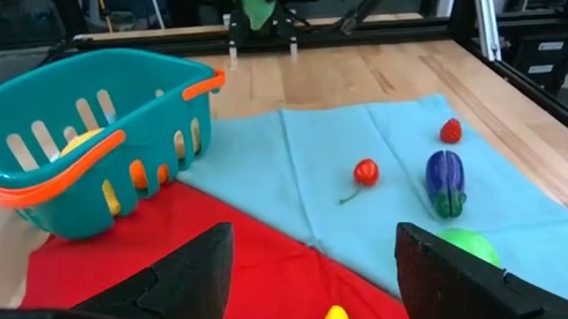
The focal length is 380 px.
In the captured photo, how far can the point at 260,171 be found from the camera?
0.385m

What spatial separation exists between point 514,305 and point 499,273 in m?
0.014

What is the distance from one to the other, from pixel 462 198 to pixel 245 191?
0.193 m

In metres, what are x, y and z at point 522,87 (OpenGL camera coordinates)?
(0.338, 0.102, -0.535)

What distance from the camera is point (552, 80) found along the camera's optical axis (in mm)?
737

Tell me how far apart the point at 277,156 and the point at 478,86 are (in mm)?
329

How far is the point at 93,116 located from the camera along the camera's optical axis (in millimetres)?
422

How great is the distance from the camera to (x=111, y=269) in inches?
11.19

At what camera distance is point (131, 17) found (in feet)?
7.652

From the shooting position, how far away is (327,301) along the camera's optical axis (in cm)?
25.8

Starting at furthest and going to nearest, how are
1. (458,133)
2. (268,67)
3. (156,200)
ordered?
(268,67) → (458,133) → (156,200)

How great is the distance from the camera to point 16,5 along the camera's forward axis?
3348 millimetres

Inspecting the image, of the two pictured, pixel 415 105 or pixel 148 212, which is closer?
pixel 148 212

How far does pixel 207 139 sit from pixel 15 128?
0.182m

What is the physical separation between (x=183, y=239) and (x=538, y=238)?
291 millimetres

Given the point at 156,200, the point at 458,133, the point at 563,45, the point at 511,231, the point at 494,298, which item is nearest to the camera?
the point at 494,298

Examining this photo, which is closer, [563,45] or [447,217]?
[447,217]

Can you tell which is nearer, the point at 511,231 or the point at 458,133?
the point at 511,231

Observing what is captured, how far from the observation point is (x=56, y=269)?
28.3 cm

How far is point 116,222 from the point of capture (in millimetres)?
328

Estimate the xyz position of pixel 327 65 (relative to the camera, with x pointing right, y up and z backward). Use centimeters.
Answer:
(7.1, 15.3, -61.5)

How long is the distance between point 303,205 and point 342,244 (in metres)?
0.058

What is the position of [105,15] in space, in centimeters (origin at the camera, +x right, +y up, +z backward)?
(-104.0, 83.9, -219.4)
